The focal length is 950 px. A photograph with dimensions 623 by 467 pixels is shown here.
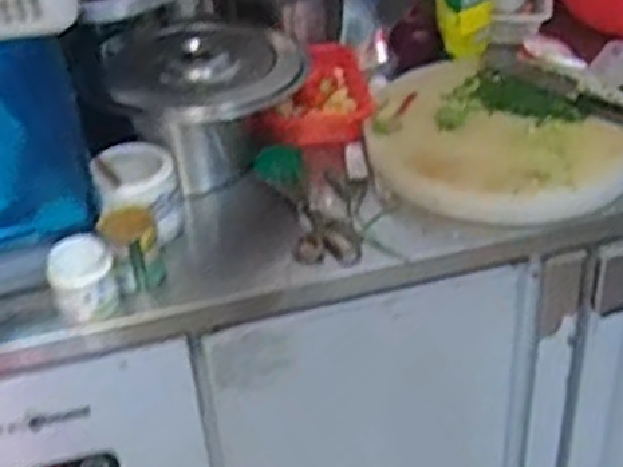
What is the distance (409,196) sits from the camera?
49.37 inches

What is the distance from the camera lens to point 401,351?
4.236 feet

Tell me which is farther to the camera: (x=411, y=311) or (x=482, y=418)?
(x=482, y=418)

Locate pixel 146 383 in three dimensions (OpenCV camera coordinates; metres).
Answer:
(-0.206, 0.188, 1.195)

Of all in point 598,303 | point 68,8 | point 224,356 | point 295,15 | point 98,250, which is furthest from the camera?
point 295,15

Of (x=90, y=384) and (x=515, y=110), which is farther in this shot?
(x=515, y=110)

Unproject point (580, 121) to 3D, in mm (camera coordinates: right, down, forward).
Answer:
(373, -156, 1298)

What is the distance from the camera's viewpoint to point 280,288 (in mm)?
1170

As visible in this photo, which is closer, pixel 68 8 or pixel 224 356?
pixel 68 8

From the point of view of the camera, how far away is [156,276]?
1.144 metres

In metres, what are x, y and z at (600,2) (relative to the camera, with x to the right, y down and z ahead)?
(0.463, -0.371, 1.501)

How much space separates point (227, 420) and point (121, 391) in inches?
6.51

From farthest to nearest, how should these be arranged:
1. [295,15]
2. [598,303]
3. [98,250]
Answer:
[295,15]
[598,303]
[98,250]

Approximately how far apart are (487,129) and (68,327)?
0.610 metres

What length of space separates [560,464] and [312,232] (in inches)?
25.01

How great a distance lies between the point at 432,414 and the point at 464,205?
35.7 cm

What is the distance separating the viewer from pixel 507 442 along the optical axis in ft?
4.757

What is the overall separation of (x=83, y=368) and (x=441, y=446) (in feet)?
1.875

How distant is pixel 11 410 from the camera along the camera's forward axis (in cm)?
115.6

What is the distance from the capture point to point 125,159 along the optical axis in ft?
3.779

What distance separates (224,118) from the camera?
127.1 centimetres

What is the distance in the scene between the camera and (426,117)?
131.6 centimetres

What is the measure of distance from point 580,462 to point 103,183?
36.64 inches
